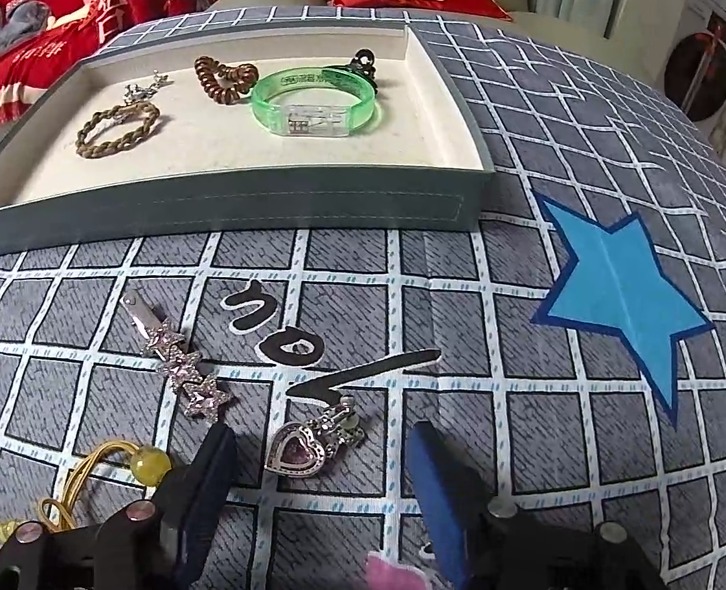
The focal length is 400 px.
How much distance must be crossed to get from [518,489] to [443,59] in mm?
339

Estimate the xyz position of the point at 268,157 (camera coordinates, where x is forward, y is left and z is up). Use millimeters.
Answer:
(200, 49, 75)

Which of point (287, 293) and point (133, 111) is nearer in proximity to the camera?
point (287, 293)

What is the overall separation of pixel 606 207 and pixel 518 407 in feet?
0.504

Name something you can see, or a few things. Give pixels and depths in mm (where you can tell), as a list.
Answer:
- braided bracelet [116, 130]
- yellow sunflower hair tie [151, 467]
- grey tray [226, 208]: 159 mm
- grey checked cloth [459, 293]: 161 mm
- brown coil tie [223, 76]
- star hair clip [181, 367]: 127 mm

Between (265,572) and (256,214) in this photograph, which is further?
(256,214)

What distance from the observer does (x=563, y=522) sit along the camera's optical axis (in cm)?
11.0

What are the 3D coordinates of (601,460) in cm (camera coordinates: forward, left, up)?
(12.4, -9.4, -6.0)

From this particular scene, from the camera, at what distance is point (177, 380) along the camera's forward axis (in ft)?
0.409

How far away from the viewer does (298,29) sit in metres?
0.268

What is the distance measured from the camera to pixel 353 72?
23.7cm

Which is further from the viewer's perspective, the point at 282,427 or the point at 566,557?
the point at 282,427

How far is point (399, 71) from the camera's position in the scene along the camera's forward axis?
0.280m

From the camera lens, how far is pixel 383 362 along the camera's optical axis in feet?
0.461

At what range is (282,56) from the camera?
286 mm

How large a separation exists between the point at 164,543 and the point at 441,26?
0.499 m

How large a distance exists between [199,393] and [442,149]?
179 mm

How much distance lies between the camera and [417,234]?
0.583 ft
